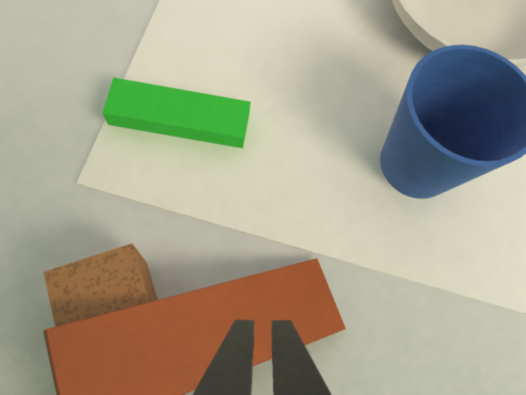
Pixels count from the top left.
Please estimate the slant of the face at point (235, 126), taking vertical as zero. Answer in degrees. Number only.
90
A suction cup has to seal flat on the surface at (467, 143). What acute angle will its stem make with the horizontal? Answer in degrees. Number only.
8
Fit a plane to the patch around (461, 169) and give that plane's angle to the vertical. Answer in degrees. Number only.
8
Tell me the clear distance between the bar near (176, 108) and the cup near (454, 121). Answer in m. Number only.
0.096
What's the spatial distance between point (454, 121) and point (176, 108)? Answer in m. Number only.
0.192
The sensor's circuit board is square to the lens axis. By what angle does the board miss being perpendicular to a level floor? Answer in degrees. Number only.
70
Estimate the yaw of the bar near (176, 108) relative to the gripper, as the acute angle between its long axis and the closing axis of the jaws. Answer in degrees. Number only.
8
